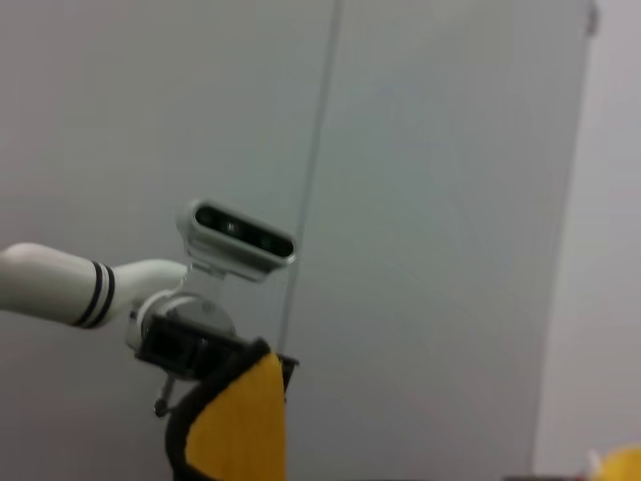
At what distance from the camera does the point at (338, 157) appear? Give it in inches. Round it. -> 29 inches
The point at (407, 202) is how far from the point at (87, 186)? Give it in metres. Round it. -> 0.38 metres
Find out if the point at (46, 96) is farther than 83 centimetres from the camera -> No
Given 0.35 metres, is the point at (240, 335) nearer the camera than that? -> No
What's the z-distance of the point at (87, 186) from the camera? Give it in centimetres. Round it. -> 65 centimetres
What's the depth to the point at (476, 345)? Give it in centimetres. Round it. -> 81 centimetres
